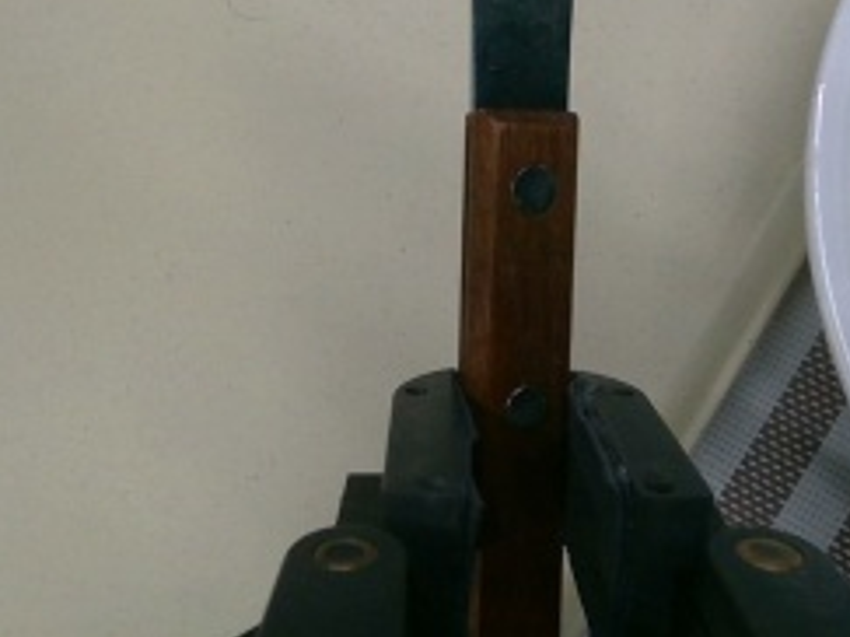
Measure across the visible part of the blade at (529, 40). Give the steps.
Physical span ≈ 1.1 cm
Opposite edges: (473, 40), (568, 40)
Apparent span = 568 - 473 = 95 px
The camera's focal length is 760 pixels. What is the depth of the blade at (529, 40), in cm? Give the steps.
Distance from the camera = focal length × physical span / apparent span = 760 × 1.1 / 95 = 8.8 cm
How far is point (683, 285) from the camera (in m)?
0.158
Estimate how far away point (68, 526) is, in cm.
17.7
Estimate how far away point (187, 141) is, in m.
0.187
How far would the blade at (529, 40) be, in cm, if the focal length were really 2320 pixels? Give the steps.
Distance from the camera = focal length × physical span / apparent span = 2320 × 1.1 / 95 = 26.9 cm
